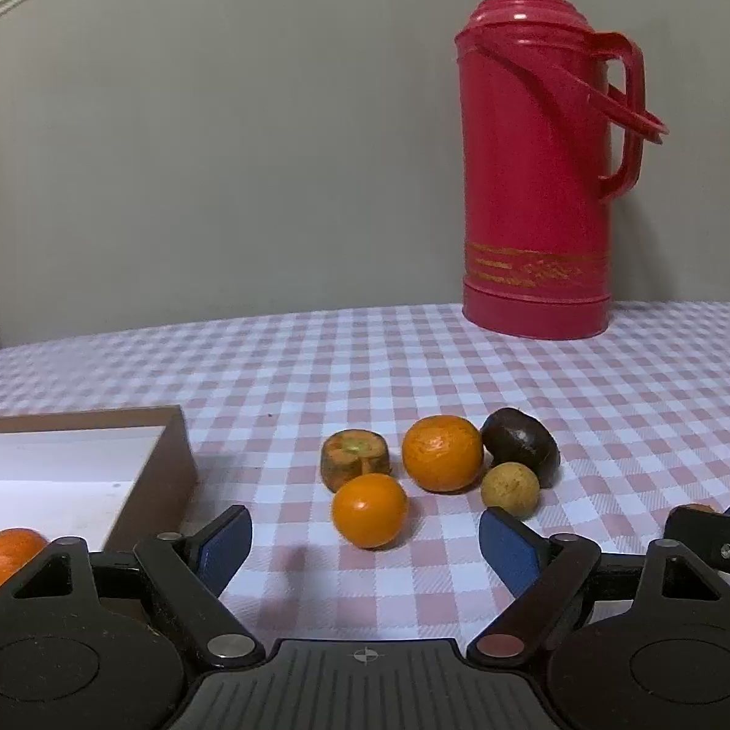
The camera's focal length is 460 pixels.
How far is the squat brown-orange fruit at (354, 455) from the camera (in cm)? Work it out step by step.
True size ≈ 3.3 cm
Edges: (320, 467), (387, 444)
Apparent size = √((387 - 320)² + (467 - 444)²) = 71 px
Distance from the camera = focal length × true size / apparent size = 460 × 3.3 / 71 = 21.4 cm
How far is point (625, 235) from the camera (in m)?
0.468
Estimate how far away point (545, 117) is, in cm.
29.4
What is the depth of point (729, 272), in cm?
47.7
